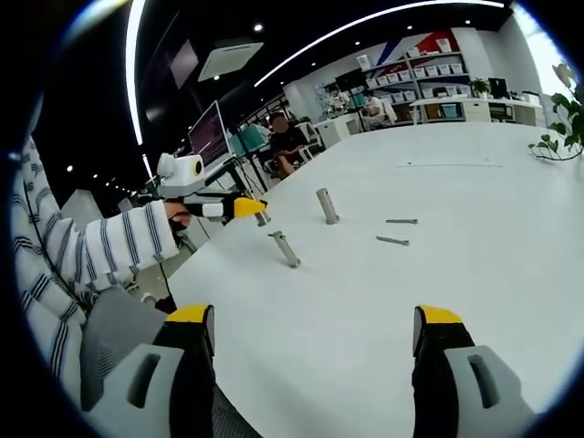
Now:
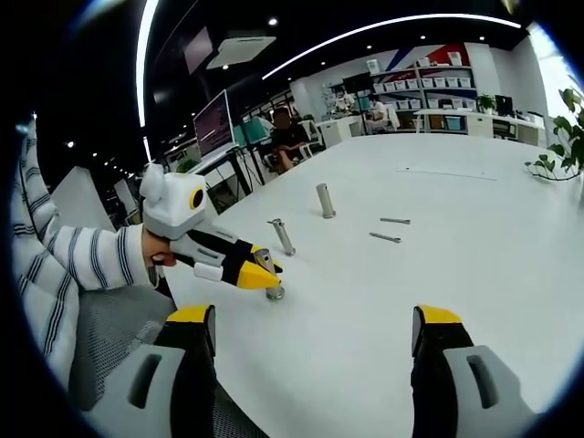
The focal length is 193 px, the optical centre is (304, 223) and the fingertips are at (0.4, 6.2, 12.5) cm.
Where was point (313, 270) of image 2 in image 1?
[318, 281]
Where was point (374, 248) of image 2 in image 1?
[381, 252]
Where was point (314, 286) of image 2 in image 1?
[319, 297]
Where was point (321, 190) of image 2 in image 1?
[322, 195]
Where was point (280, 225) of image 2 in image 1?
[281, 238]
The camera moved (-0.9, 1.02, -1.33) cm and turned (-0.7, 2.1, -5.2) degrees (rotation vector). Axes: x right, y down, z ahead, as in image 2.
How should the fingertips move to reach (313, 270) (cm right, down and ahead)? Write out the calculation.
Match in image 1: (318, 281)
Lens distortion: small
Corrected for the turn = (318, 281) rotated by (0.7, -2.1, 5.2) degrees = (306, 279)
Disparity in y = 279 - 270 = 9 px, too small to triangulate
Estimated depth ≈ 26.3 cm
Right of the camera ≈ 1.2 cm
Down from the camera ≈ 6.6 cm
From the fingertips = (right, down, depth) - fingertips = (1.2, 6.6, 26.3) - (0.4, 6.2, 12.5) = (0.8, 0.4, 13.8) cm
Between the fingers? no
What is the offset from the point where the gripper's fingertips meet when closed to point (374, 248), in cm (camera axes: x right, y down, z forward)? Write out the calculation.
Match in image 1: (381, 252)
Lens distortion: small
Corrected for the turn = (381, 252) rotated by (0.7, -2.1, 5.2) degrees = (370, 256)
Disparity in y = 256 - 248 = 8 px, too small to triangulate
Estimated depth ≈ 26.0 cm
Right of the camera ≈ 10.0 cm
Down from the camera ≈ 3.6 cm
From the fingertips = (right, down, depth) - fingertips = (10.0, 3.6, 26.0) - (0.4, 6.2, 12.5) = (9.6, -2.6, 13.5) cm
Between the fingers? no
